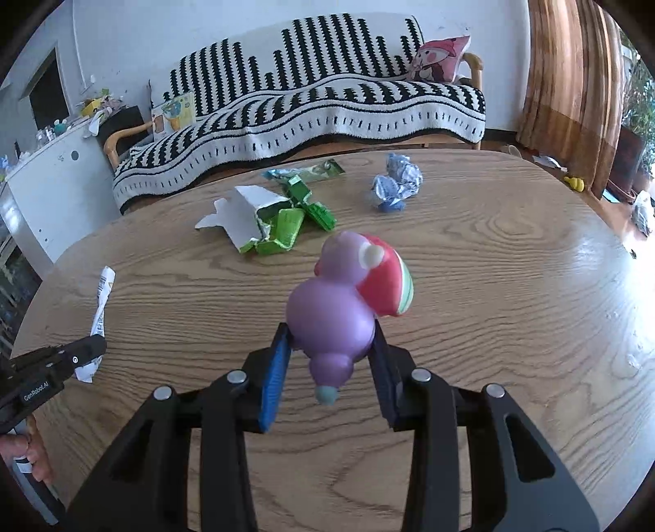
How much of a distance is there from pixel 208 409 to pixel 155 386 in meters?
0.13

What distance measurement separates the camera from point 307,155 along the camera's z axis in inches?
32.29

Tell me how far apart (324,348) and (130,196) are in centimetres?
118.2

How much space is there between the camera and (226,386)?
0.244 feet

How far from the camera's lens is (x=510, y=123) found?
1.34 metres

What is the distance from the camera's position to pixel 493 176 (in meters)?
0.27

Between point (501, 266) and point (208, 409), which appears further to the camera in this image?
point (501, 266)

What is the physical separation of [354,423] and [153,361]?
0.531 feet

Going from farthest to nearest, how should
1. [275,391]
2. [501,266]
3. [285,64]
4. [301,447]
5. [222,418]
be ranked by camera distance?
1. [285,64]
2. [501,266]
3. [301,447]
4. [275,391]
5. [222,418]

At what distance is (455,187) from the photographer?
25.7 centimetres

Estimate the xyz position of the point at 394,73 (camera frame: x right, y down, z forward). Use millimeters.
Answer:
(341, -1011, 979)

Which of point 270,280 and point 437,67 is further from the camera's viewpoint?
point 437,67

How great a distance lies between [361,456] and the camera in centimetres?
10.3

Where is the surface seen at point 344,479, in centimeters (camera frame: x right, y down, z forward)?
(0.8, 10.8, 9.5)

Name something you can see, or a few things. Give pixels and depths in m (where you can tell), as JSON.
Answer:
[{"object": "brown curtain", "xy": [573, 73]}, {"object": "green foil wrapper", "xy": [310, 174], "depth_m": 0.294}, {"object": "crumpled blue-silver foil ball", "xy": [395, 184], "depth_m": 0.232}, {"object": "black-and-white striped blanket", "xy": [310, 107], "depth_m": 0.710}, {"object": "white cabinet", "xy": [49, 180]}]

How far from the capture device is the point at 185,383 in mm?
144

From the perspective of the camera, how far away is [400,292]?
112mm

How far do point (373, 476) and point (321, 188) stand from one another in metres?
0.28
